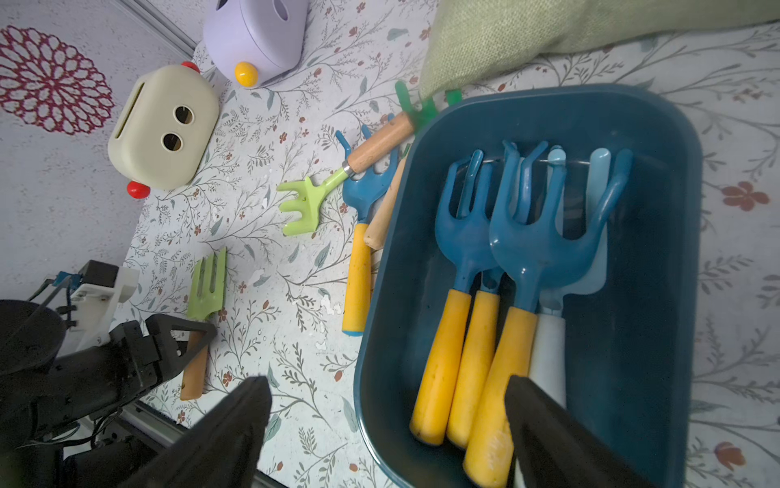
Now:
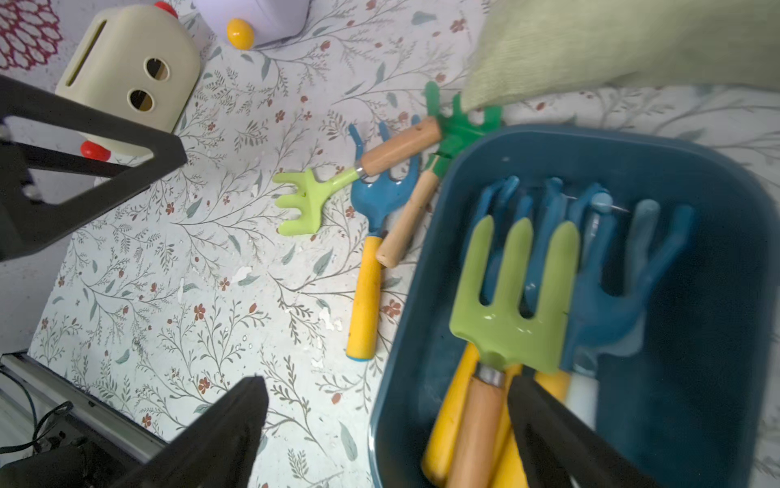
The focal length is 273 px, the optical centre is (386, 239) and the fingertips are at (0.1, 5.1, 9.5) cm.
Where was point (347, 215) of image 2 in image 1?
[341, 211]
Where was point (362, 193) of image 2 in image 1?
[352, 190]
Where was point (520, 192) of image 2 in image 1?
[483, 163]
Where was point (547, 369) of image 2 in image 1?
[516, 313]
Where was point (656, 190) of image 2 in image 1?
[604, 139]
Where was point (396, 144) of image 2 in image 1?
[375, 140]
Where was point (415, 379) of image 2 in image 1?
[404, 346]
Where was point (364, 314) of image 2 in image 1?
[355, 292]
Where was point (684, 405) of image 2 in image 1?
[642, 329]
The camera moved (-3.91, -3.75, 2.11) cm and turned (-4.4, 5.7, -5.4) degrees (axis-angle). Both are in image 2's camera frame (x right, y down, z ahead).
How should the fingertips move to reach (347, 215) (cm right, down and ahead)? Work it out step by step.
Match in image 1: (341, 211)
Lens distortion: small
With the camera's turn undone = (341, 211) rotated by (4.4, -5.7, 5.4) degrees = (316, 183)
Disparity in y = 183 - 215 = -32 px
Pixels from centre = 183 - 239 = -56 px
Depth = (focal length * move down - pixels from centre * move ahead) / disparity = (273 * (-3.75) - (-56) * 2.11) / (-32) = (-1023.75 - (-118.16)) / (-32) = -905.59 / (-32) = 28.3 cm
Right of the camera ~ -4.1 cm
Down from the camera ~ -2.3 cm
From the fingertips = (right, down, depth) - fingertips = (-4.1, -2.3, 28.3) - (0.1, 5.1, 9.5) = (-4.2, -7.4, 18.8) cm
Would the fingertips close on that exact spot? no
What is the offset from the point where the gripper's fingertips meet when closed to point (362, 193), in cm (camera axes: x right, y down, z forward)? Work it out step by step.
Match in image 1: (352, 190)
Lens distortion: small
With the camera's turn undone = (352, 190) rotated by (4.4, -5.7, 5.4) degrees = (329, 163)
Disparity in x = 329 - 362 = -33 px
Pixels from centre = 329 - 386 = -57 px
Depth = (focal length * move right - pixels from centre * move ahead) / disparity = (273 * (-3.91) - (-57) * 2.11) / (-33) = (-1067.43 - (-120.27)) / (-33) = -947.16 / (-33) = 28.7 cm
Right of the camera ~ -2.6 cm
Down from the camera ~ -4.5 cm
From the fingertips = (right, down, depth) - fingertips = (-2.6, -4.5, 28.7) - (0.1, 5.1, 9.5) = (-2.7, -9.6, 19.2) cm
Would the fingertips close on that exact spot? no
